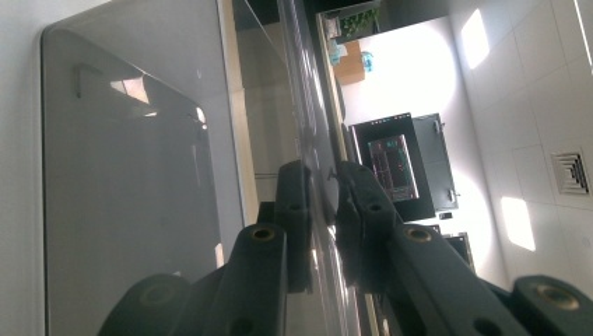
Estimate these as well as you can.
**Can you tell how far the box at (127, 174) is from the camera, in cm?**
Its depth is about 19.3 cm.

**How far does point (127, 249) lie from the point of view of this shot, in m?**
Looks like 0.181 m.

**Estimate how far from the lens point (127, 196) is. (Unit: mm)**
Estimated at 189 mm.

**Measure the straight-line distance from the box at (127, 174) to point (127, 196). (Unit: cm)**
My estimate is 1.5 cm.

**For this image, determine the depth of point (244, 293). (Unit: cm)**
The depth is 5.3 cm.

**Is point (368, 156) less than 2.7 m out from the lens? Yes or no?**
Yes

